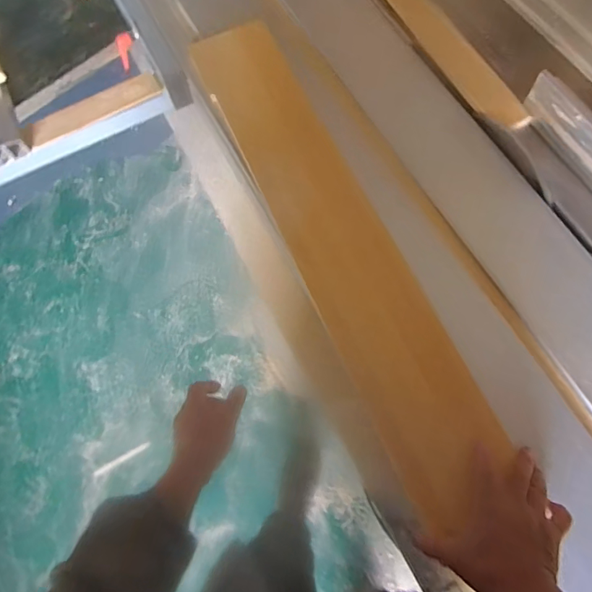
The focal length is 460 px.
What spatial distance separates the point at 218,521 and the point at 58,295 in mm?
1006

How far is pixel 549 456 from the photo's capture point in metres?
0.595

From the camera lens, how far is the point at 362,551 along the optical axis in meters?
1.299

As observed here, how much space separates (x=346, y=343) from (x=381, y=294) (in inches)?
3.23

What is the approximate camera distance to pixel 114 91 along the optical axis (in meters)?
0.893

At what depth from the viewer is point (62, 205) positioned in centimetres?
185.3

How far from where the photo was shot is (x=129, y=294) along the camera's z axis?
5.565 ft

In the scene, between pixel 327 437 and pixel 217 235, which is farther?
pixel 217 235

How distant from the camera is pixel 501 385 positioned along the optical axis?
2.054ft

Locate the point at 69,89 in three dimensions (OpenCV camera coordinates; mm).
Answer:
(-669, -611, 1389)

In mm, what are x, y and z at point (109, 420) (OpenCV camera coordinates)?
(-614, 411, 1540)

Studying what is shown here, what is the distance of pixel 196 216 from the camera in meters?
1.744

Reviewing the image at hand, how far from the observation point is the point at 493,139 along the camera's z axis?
2.460 feet

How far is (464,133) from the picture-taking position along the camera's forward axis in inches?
30.29

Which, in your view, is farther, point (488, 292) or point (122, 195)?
point (122, 195)

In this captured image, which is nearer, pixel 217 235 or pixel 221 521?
pixel 221 521

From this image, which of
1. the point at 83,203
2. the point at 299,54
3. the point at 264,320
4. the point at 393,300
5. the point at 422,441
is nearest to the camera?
the point at 422,441

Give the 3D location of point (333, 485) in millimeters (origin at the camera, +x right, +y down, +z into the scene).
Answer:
(114, 567, 1379)

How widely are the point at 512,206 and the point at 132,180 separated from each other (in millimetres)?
1579

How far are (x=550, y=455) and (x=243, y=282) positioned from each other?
1.177 meters

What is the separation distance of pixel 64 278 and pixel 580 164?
1684 mm

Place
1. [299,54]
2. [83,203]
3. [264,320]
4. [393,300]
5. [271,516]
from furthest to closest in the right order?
1. [83,203]
2. [264,320]
3. [271,516]
4. [299,54]
5. [393,300]

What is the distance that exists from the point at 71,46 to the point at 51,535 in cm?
205.8
